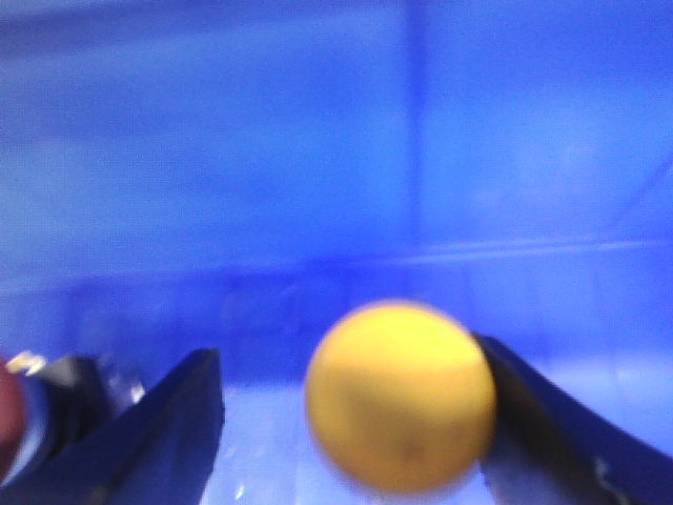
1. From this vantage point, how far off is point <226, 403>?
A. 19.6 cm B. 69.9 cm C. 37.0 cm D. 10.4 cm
A
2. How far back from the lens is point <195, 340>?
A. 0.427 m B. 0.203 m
B
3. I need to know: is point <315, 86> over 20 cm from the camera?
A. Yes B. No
B
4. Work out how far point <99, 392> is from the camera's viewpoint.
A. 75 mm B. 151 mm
B
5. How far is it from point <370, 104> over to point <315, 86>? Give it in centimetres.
1.3 cm
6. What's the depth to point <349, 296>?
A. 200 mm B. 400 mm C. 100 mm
A
